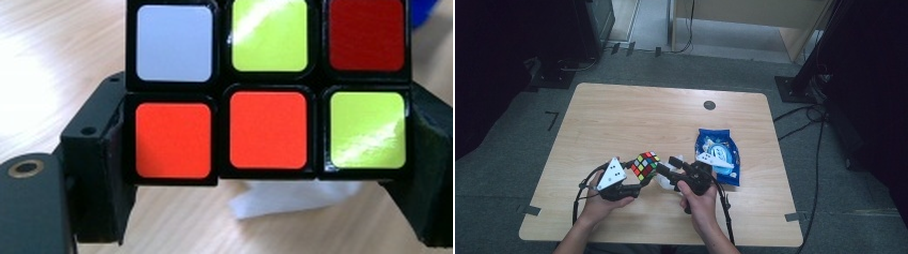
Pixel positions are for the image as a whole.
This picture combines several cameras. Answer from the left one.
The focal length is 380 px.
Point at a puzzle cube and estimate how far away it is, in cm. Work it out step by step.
Location: (269, 28)
Edges: (128, 42), (408, 38)
Size in pixels = √((408 − 128)² + (42 − 38)²) = 280 px
Actual size ≈ 6.1 cm
Depth = focal length × actual size ÷ size in pixels = 380 × 6.1 ÷ 280 = 8.3 cm
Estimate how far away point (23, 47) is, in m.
0.32
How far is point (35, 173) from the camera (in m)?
0.07
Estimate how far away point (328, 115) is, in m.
0.08
